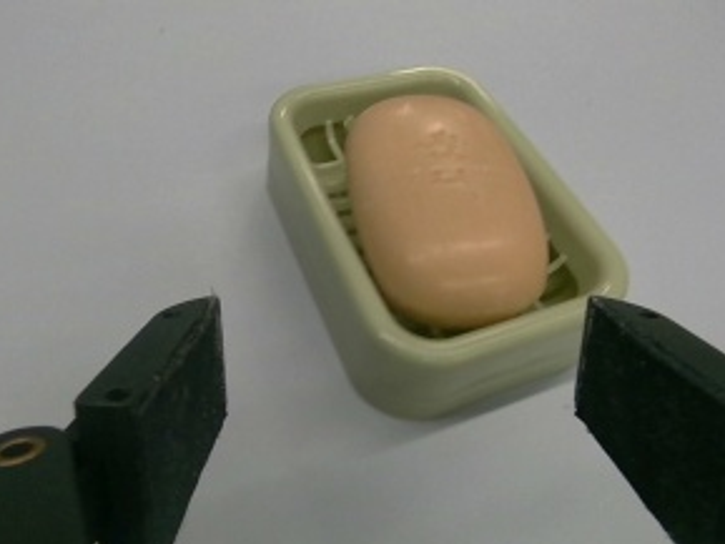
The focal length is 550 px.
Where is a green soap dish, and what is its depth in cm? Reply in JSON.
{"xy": [422, 372], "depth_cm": 14.4}
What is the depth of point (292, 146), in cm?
17.9
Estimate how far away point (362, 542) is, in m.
0.141
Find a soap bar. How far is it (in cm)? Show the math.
Location: (447, 219)
Opposite edges: (360, 233), (529, 187)
Apparent span = sqrt((529 - 360)^2 + (233 - 187)^2) = 175 px
True span: about 5.4 cm
Depth = focal length * true span / apparent span = 550 * 5.4 / 175 = 17.0 cm
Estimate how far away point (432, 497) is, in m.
0.148
